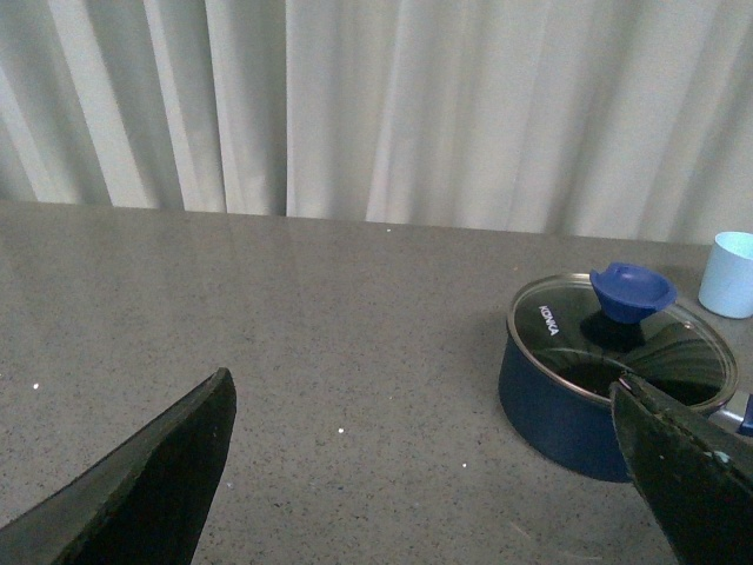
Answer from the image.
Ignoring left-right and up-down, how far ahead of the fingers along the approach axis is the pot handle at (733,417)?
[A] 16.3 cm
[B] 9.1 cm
[A] 16.3 cm
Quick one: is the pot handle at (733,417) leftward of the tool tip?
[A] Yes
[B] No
[B] No
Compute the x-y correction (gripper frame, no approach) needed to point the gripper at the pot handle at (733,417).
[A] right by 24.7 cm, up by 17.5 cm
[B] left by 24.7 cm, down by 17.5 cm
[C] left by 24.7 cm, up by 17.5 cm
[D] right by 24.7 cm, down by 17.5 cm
[D] right by 24.7 cm, down by 17.5 cm
